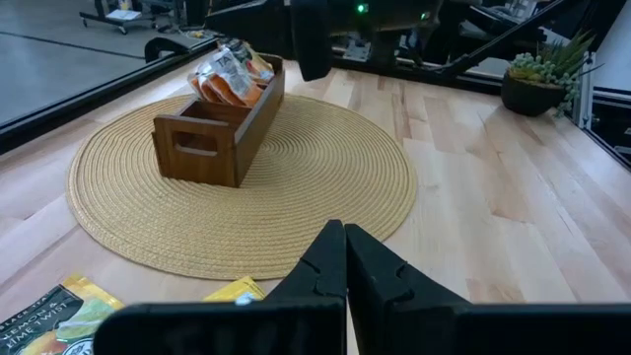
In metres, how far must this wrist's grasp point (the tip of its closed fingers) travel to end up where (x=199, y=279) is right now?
0.16

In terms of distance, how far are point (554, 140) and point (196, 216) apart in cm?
53.1

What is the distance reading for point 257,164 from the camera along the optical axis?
0.35m

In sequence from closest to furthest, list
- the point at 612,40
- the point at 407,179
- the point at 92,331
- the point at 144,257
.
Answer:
the point at 92,331, the point at 144,257, the point at 407,179, the point at 612,40

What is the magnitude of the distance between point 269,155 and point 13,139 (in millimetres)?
267

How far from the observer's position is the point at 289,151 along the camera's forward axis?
38.1 centimetres

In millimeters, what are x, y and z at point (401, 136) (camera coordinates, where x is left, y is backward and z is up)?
(-117, -448, 62)

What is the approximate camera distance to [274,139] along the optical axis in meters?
0.40

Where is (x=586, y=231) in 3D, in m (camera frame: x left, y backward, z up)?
(-0.277, -0.327, -0.052)

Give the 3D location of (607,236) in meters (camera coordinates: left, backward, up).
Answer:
(-0.296, -0.323, -0.057)

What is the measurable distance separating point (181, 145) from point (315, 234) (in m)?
0.15

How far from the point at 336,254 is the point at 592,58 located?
747 mm

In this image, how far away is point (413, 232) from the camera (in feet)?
0.97

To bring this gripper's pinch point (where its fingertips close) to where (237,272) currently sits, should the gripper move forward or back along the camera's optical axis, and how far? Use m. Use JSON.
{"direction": "forward", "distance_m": 0.129}

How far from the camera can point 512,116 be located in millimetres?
555

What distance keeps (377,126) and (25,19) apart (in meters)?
3.96

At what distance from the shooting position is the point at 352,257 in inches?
3.28

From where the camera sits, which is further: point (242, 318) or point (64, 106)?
point (64, 106)

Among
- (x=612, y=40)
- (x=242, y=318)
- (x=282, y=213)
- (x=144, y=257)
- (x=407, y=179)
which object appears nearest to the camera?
(x=242, y=318)

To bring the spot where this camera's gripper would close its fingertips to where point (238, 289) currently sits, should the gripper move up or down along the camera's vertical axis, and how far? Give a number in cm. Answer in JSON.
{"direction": "down", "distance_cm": 5.7}

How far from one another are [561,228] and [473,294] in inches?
6.18

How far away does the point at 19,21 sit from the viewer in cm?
285.3

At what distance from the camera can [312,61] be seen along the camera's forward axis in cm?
24.9

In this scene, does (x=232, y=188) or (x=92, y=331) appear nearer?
(x=92, y=331)

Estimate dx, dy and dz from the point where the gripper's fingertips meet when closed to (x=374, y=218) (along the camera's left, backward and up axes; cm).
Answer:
(-4.3, -19.3, -1.7)

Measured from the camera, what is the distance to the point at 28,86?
1987 millimetres

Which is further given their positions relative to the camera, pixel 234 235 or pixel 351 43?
pixel 351 43
